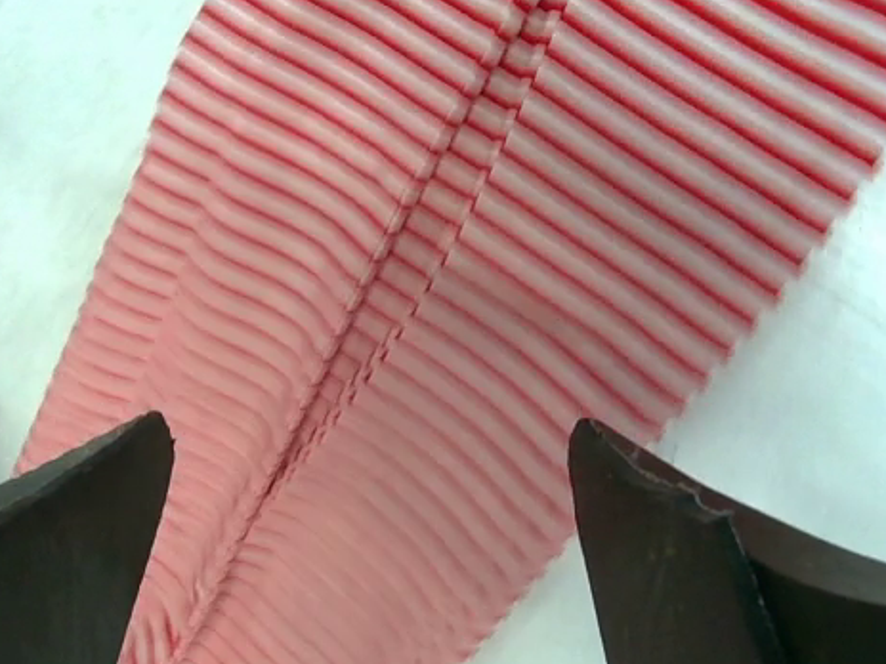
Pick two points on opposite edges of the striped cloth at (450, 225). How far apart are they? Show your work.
Actual size: about 19.5 cm
Endpoints: (194, 27), (682, 404)
Apparent size = sqrt((682 - 194)^2 + (404 - 27)^2) = 617 px
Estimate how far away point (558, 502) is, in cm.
22.7
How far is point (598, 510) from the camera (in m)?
0.129
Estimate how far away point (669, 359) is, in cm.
21.0
